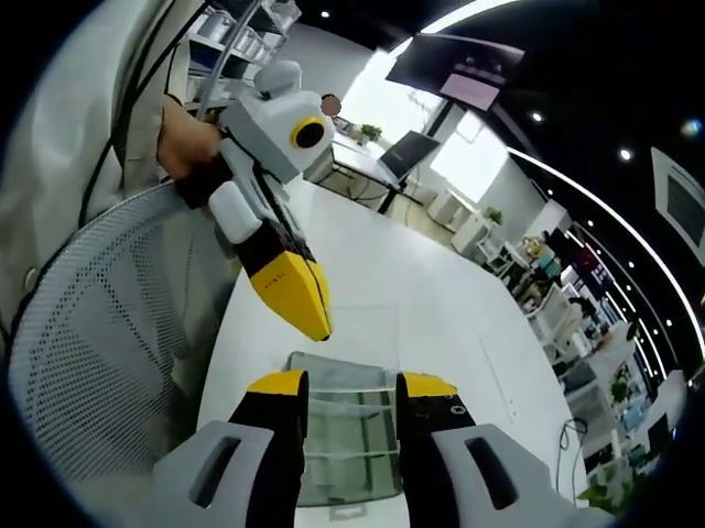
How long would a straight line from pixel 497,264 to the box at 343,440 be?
3.62 metres
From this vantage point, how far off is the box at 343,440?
0.21 metres
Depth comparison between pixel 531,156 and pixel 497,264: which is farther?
Pixel 531,156
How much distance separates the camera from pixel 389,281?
0.51 metres
